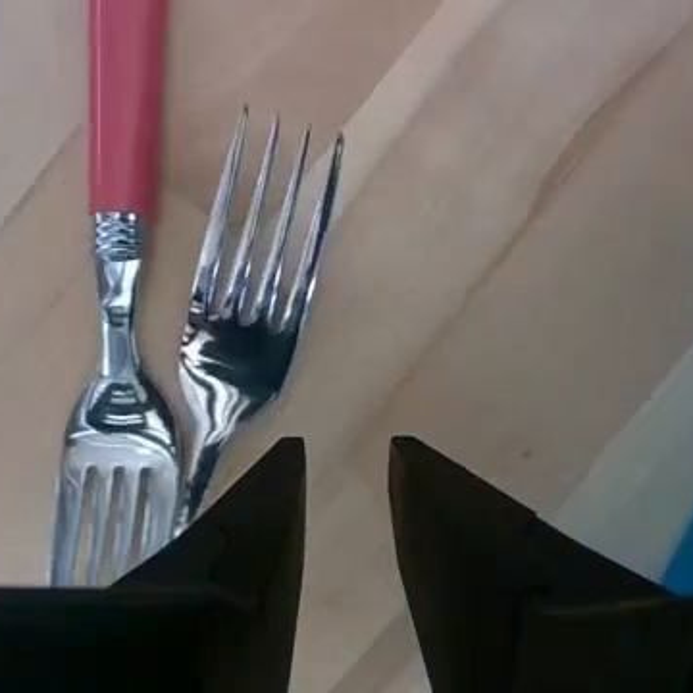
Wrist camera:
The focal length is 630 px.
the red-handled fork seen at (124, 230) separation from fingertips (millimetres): 70
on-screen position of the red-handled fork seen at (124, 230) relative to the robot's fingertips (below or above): above
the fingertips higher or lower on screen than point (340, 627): higher
